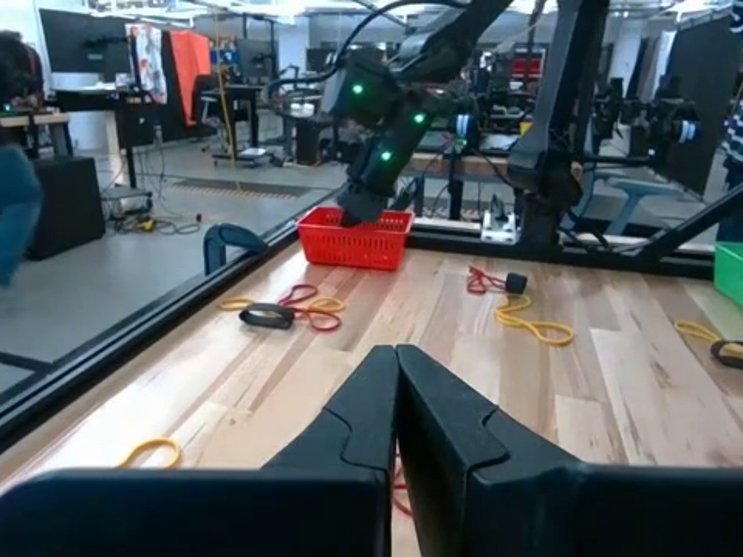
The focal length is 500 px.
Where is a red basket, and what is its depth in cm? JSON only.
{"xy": [366, 246], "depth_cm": 65.8}
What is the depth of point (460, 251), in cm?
75.0
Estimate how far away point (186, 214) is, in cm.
423.2
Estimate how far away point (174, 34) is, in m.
4.368
